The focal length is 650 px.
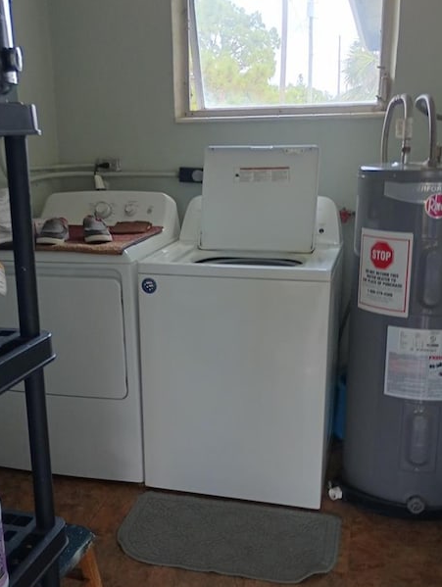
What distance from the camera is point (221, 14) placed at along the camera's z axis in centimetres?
285

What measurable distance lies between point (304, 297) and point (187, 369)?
48 centimetres

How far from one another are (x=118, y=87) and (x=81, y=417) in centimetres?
148

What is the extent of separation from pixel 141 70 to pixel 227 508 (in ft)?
6.16

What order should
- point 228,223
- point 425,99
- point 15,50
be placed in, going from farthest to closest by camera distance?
point 228,223, point 425,99, point 15,50

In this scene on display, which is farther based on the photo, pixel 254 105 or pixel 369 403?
pixel 254 105

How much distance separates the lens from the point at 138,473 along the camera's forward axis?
2351mm

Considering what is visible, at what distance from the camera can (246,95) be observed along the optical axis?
2900 mm

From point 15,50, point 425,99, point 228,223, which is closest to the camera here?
point 15,50

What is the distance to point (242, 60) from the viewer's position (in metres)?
2.88

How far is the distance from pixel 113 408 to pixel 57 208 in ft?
3.23

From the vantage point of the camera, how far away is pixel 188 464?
2290 millimetres

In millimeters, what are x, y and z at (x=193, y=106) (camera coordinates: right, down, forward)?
(-125, -834, 2946)

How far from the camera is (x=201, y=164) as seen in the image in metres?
2.87

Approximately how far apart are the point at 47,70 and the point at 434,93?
165 centimetres

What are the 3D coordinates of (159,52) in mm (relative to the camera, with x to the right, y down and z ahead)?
(-268, -1033, 2840)

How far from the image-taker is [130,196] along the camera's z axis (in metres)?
2.78

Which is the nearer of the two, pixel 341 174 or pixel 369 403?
pixel 369 403

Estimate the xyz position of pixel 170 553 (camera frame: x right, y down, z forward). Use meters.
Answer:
(-0.16, 0.82, 1.97)

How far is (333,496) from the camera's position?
2.29 meters

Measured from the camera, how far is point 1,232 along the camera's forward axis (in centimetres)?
228

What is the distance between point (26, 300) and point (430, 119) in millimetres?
1359

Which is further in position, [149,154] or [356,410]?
[149,154]
